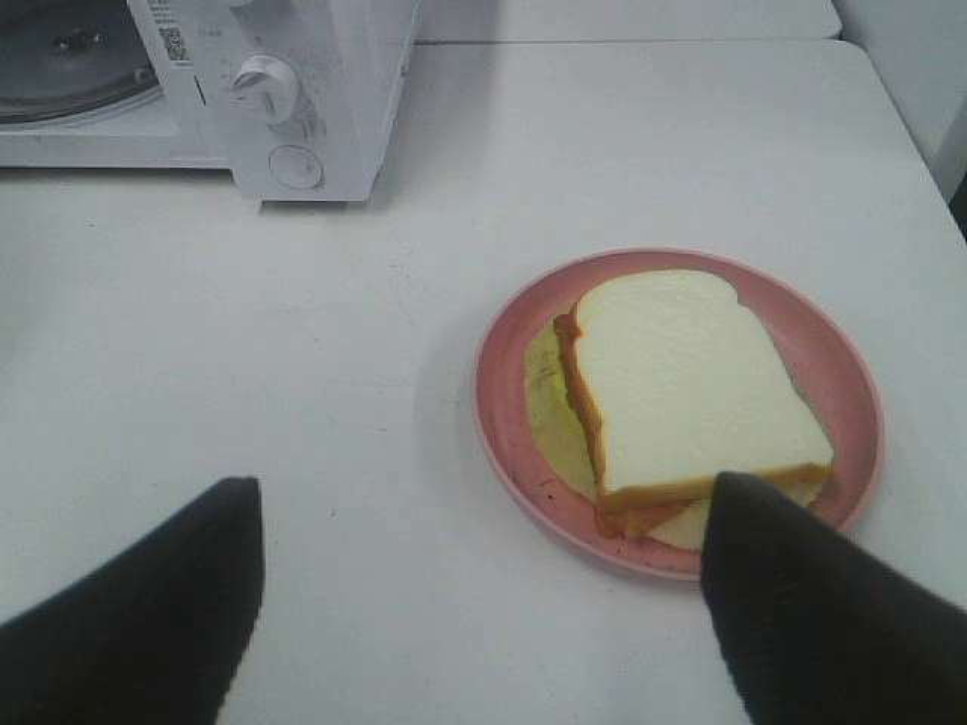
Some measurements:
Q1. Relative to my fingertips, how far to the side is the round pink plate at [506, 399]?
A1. About 19 mm right.

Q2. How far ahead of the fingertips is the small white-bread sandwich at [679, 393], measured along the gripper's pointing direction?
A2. About 233 mm along the axis.

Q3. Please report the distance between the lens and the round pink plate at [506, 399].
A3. Approximately 421 mm.

